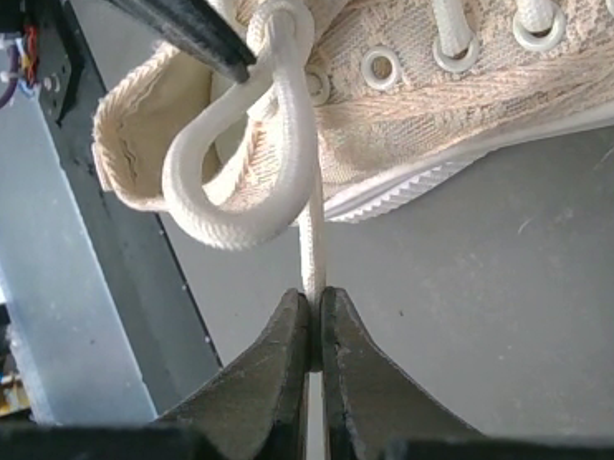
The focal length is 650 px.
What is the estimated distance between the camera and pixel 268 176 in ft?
0.519

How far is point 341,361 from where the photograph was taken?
10.0 centimetres

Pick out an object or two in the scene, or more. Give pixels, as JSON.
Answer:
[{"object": "lace", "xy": [313, 250]}]

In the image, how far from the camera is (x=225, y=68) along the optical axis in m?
0.107

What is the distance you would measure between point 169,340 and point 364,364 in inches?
13.76

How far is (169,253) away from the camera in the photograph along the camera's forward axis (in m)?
0.399

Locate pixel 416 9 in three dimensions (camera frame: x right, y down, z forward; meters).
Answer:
(0.021, -0.042, 0.122)

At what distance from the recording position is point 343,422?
7.8cm

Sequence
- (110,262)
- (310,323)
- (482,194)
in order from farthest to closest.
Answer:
(110,262), (482,194), (310,323)

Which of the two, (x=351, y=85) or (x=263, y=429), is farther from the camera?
(x=351, y=85)

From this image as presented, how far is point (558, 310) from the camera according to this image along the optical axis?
185mm

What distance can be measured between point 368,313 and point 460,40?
15.6 centimetres

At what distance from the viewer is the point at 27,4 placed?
0.480 m

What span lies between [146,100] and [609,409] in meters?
0.155

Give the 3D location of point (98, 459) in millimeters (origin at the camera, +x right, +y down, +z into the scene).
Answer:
(-11, 12, 34)

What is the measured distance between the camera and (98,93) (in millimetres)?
434

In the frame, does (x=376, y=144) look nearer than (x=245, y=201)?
Yes

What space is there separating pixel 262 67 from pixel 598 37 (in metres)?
0.059
